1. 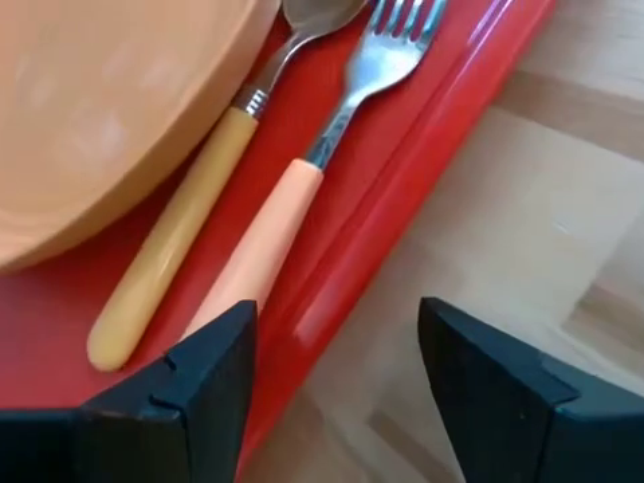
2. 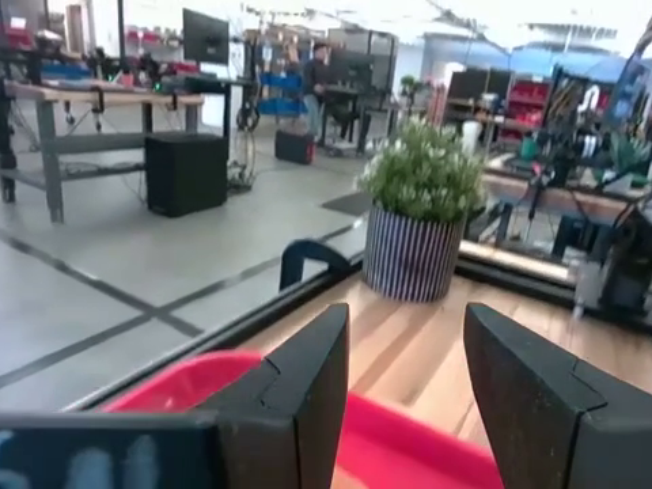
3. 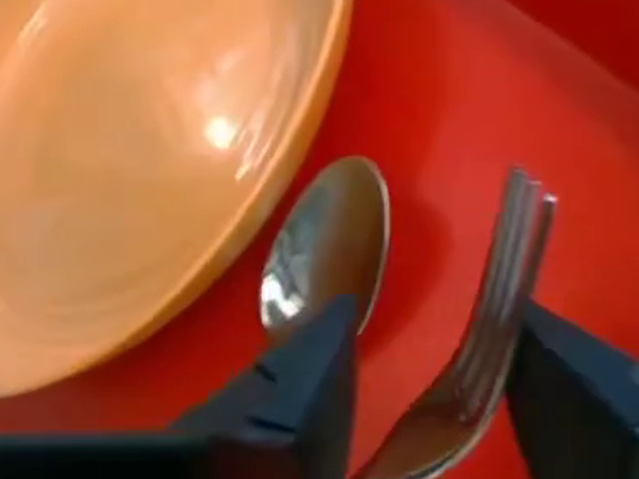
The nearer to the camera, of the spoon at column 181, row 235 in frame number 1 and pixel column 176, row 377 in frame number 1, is pixel column 176, row 377 in frame number 1.
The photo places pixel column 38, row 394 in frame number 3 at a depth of twenty-three centimetres.
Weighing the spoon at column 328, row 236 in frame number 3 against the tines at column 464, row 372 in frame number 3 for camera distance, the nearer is the tines.
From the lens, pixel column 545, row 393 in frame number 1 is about six centimetres away.
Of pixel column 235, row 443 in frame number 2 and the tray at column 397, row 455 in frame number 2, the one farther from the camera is the tray at column 397, row 455 in frame number 2.
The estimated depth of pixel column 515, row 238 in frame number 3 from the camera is nine centimetres.
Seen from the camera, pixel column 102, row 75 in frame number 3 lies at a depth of twenty-six centimetres.
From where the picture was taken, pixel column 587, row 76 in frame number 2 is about two hundred thirty-six centimetres away.
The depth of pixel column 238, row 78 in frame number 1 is fourteen centimetres.
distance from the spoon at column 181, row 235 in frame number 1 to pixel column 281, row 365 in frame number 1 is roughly six centimetres
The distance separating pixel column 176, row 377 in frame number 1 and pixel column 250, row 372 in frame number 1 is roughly three centimetres.
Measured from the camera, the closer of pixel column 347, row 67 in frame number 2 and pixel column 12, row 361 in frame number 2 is pixel column 12, row 361 in frame number 2.
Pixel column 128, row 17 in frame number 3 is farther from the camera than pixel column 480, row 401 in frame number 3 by sixteen centimetres.
